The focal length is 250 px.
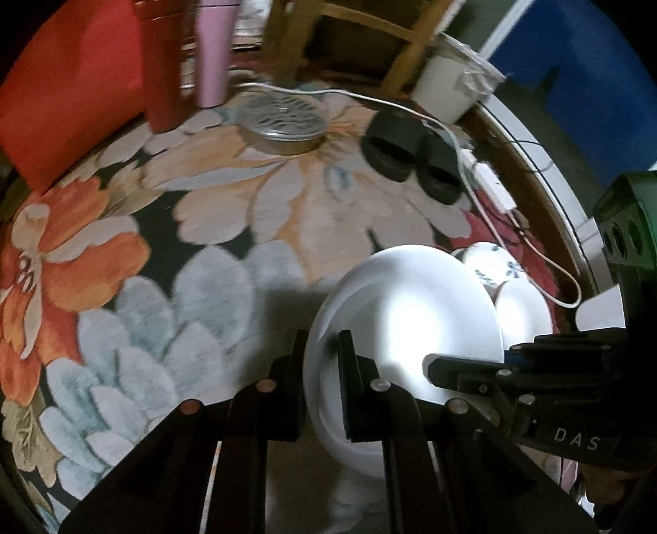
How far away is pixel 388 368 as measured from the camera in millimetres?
138

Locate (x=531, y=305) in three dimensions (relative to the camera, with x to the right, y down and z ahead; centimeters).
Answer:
(24.6, 3.8, 23.1)

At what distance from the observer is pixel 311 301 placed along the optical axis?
250mm

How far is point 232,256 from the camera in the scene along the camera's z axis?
24.3 centimetres

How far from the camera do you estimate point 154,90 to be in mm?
210

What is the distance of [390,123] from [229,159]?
0.27 meters

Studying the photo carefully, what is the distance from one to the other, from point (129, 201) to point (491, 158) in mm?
854

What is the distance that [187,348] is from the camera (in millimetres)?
195

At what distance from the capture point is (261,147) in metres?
0.31

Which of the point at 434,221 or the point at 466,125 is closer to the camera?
the point at 434,221

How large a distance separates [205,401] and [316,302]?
145 millimetres

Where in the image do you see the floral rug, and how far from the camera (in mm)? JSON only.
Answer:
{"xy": [204, 287], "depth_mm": 222}

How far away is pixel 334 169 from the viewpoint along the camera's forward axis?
1.115ft

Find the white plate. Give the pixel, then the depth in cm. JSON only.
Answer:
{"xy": [410, 320], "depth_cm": 14.0}

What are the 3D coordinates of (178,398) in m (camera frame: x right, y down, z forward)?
(-0.131, 0.109, 0.174)

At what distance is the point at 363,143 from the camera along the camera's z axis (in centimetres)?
36.8

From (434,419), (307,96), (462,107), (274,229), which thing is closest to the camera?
(434,419)

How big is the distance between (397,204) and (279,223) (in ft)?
0.59

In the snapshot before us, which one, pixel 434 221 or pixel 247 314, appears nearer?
pixel 247 314
